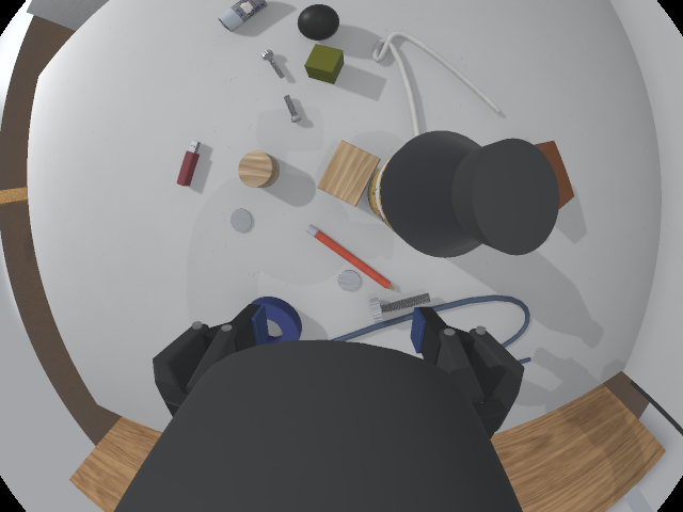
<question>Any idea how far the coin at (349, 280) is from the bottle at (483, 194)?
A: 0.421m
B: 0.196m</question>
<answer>B</answer>
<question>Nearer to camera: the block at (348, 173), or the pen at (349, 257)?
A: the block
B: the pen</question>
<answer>A</answer>
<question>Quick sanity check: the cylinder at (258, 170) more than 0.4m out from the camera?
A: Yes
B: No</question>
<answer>B</answer>
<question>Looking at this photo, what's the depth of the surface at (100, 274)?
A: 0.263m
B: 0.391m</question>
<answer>A</answer>
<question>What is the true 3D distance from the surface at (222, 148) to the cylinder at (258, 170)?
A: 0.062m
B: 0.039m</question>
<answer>A</answer>
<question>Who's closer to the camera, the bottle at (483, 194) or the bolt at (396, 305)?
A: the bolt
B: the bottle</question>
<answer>B</answer>
